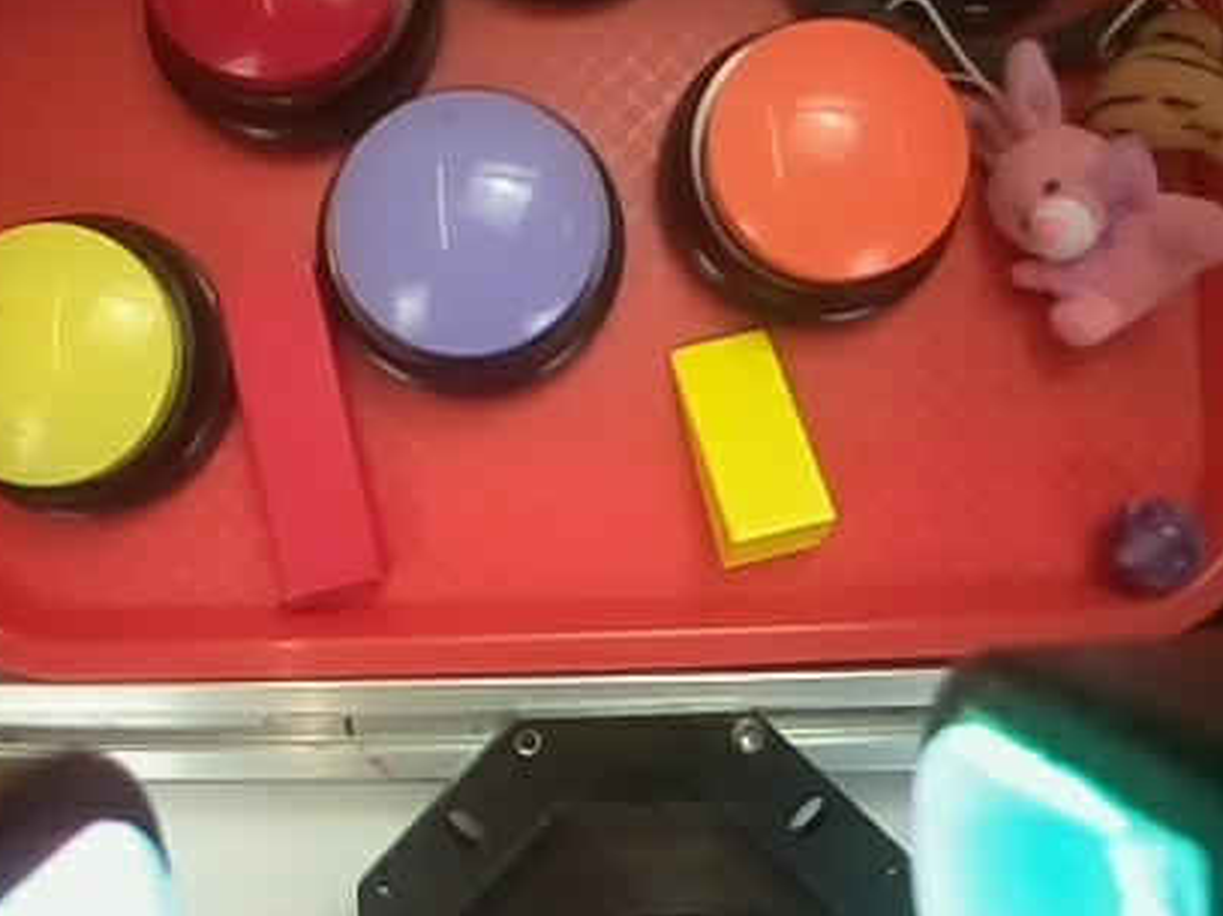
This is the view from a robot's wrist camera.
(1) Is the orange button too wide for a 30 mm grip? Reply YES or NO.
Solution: YES
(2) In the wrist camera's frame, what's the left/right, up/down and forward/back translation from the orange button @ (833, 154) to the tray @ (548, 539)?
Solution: left by 79 mm / down by 109 mm / forward by 42 mm
